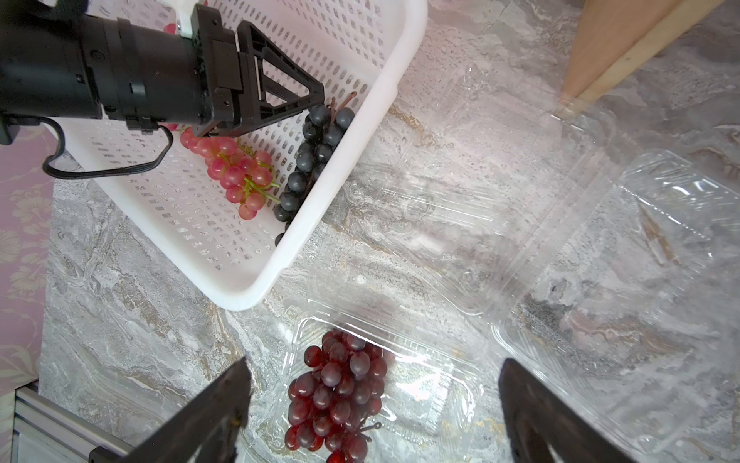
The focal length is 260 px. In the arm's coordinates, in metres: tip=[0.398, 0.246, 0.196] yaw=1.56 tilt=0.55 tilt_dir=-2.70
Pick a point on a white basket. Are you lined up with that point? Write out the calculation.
White basket: at (353, 41)
Where the gripper would land: (416, 285)
Gap right in the image ≈ -0.059 m
Gap up in the image ≈ 0.227 m
Image right, in the arm's axes = (cos(yaw), sin(yaw)) = (cos(1.56), sin(1.56)) = (0.011, 1.000)
Image up, in the arm's axes = (-sin(yaw), cos(yaw)) = (-1.000, 0.011)
Move = gap right * image right + gap up * image up = -0.059 * (0.011, 1.000) + 0.227 * (-1.000, 0.011) = (-0.228, -0.057) m
Target = tip + move = (0.398, 0.246) + (-0.228, -0.057) = (0.170, 0.189) m
Distance to move = sqrt((-0.228)^2 + (-0.057)^2) = 0.235 m
Lined up (within 0.02 m)? 0.235 >= 0.02, so no
